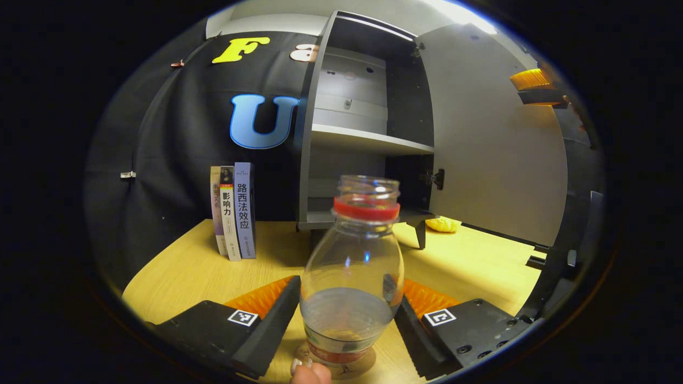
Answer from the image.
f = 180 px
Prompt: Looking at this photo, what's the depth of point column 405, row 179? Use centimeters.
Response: 55.8 centimeters

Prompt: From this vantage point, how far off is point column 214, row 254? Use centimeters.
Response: 34.6 centimeters

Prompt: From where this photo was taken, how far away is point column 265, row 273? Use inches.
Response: 12.6 inches

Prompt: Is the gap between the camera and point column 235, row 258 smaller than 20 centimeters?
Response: no

